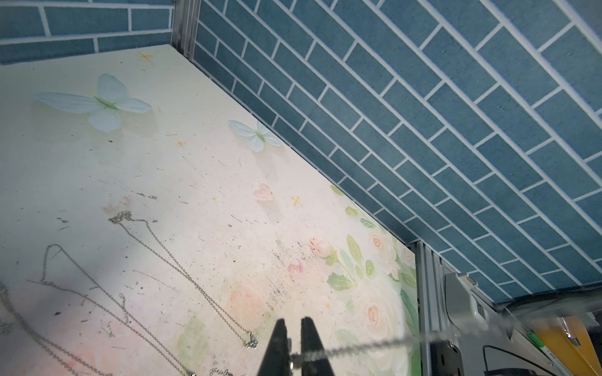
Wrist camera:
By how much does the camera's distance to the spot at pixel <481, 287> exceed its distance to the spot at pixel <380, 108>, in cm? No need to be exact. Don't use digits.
Sixteen centimetres
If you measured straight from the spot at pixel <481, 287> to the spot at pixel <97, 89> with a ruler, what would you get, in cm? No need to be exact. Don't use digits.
Ninety-one centimetres
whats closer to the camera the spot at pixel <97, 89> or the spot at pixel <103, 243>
The spot at pixel <103, 243>
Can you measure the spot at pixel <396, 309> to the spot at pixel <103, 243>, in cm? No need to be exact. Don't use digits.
Forty-four centimetres
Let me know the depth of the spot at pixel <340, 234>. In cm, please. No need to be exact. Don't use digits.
Forty-one centimetres
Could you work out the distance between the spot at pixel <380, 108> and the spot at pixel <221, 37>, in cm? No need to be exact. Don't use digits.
Thirty-six centimetres
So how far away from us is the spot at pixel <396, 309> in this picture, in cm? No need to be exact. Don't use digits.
Thirty-eight centimetres
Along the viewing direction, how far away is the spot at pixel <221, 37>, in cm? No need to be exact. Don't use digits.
Forty-four centimetres
